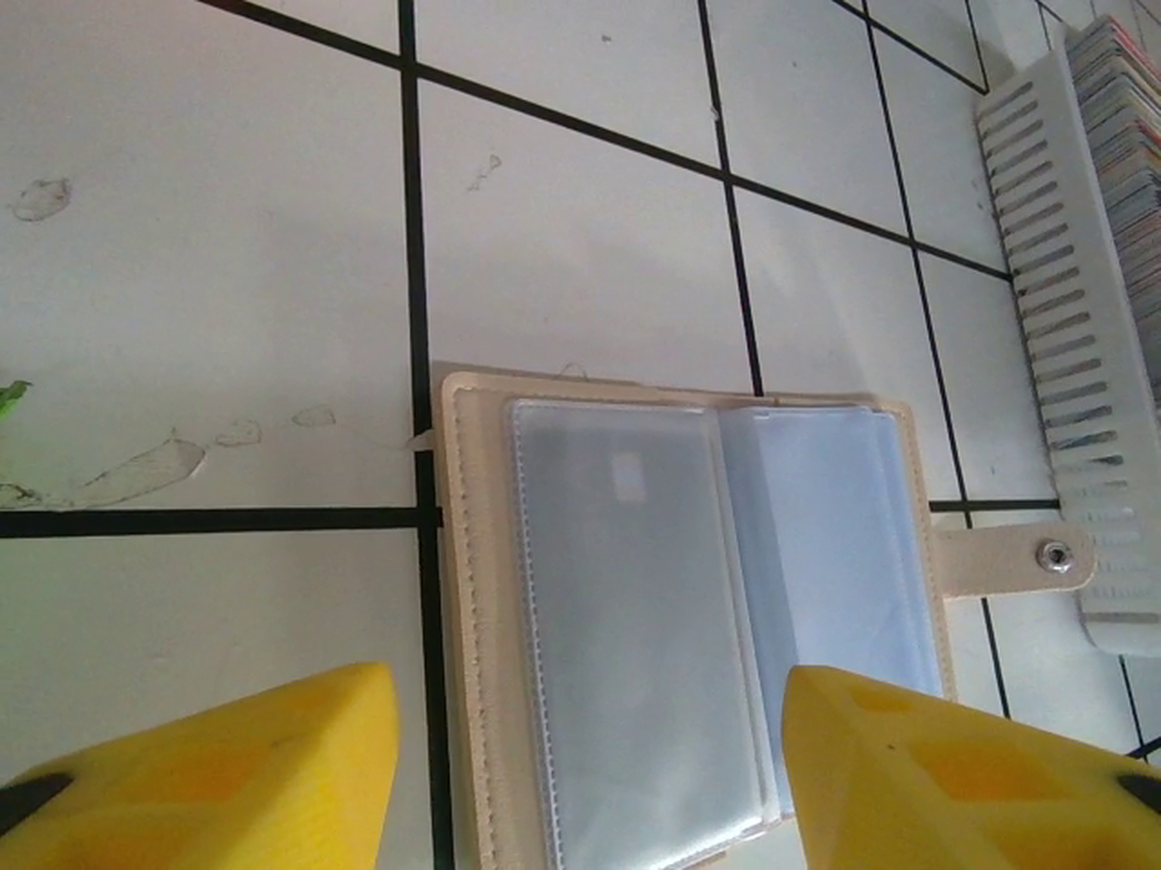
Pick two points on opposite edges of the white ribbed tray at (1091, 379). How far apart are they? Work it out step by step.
Physical size ≈ 24.2 cm
Edges: (1024, 72), (1149, 655)
Size in the image = √((1149 − 1024)² + (655 − 72)²) = 596 px
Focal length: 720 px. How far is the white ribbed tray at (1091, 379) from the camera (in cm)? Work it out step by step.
Distance from the camera = focal length × physical size ÷ size in the image = 720 × 24.2 ÷ 596 = 29.2 cm
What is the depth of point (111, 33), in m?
0.123
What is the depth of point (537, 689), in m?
0.136
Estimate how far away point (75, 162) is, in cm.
11.6
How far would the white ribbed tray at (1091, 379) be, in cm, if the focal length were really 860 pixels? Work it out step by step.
Distance from the camera = focal length × physical size ÷ size in the image = 860 × 24.2 ÷ 596 = 34.9 cm
